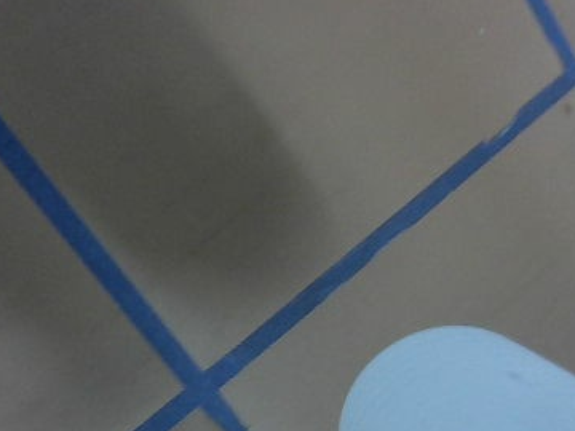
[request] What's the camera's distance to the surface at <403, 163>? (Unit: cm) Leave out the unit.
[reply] 34.8
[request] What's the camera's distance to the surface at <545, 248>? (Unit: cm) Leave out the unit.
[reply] 37.6
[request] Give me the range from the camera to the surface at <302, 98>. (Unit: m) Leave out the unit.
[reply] 0.330
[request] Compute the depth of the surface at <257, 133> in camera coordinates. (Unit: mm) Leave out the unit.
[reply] 323
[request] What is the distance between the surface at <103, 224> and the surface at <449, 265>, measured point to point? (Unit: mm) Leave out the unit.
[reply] 164
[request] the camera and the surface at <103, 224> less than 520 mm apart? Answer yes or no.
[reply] yes
